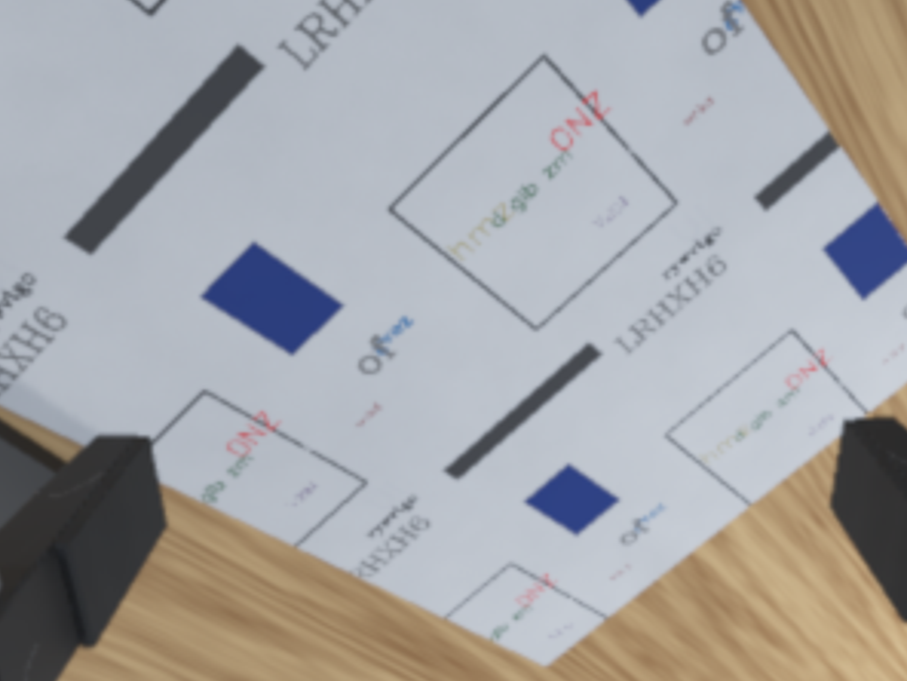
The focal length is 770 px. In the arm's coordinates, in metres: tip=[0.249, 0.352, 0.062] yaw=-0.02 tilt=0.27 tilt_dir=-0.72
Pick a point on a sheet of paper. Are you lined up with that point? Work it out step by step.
Sheet of paper: pixel (353, 154)
Where the gripper would land: (412, 182)
Error right in the picture ≈ -0.013 m
Error up in the picture ≈ 0.009 m
Picture right, in the arm's axes = (cos(yaw), sin(yaw)) = (cos(-0.02), sin(-0.02)) = (1.000, -0.020)
Picture up, in the arm's axes = (-sin(yaw), cos(yaw)) = (0.020, 1.000)
Move = error right × picture right + error up × picture up = -0.013 × (1.000, -0.020) + 0.009 × (0.020, 1.000) = (-0.013, 0.009) m
Target = tip + move = (0.249, 0.352) + (-0.013, 0.009) = (0.236, 0.361) m
Length of the move = √((-0.013)² + 0.009²) = 0.016 m
Lined up (within 0.02 m)? 0.016 < 0.02, so yes
